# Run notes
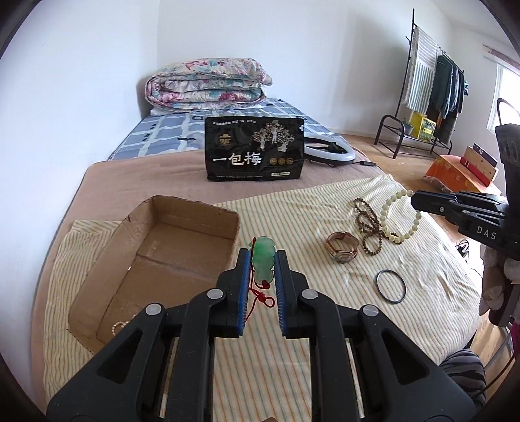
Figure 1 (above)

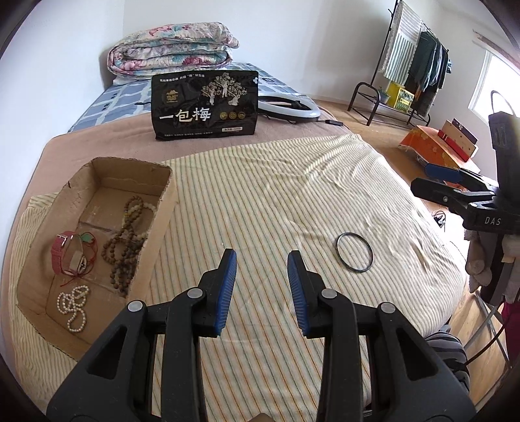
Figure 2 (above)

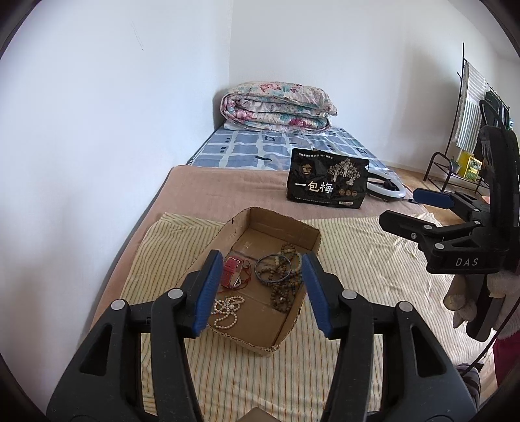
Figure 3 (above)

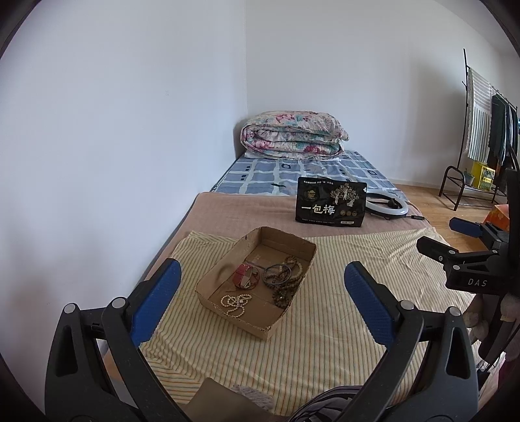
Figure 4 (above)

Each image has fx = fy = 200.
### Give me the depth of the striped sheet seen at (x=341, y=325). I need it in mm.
330 mm

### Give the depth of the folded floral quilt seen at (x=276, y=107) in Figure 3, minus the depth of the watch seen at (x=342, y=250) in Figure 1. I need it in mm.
811 mm

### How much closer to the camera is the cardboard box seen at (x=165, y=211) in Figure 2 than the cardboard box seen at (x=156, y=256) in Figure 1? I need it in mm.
46 mm

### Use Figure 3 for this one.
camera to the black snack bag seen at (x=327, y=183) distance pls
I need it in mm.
547 mm

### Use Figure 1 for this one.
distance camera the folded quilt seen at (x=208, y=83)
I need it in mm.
960 mm

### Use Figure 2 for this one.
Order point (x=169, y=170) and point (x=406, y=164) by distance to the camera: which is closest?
point (x=169, y=170)

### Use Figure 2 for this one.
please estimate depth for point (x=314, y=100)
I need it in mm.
1855 mm

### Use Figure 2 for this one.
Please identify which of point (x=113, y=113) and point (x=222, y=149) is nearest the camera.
point (x=222, y=149)

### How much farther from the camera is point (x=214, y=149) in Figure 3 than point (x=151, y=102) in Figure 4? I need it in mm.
494 mm

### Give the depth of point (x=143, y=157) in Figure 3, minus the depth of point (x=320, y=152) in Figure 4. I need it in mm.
-859 mm

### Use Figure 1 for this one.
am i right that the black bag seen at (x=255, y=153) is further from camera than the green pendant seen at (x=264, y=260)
yes

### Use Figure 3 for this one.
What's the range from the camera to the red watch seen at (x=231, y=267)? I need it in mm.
304 mm

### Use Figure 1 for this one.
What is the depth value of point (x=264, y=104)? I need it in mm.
1297 mm

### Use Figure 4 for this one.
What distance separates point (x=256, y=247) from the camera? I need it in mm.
538 mm

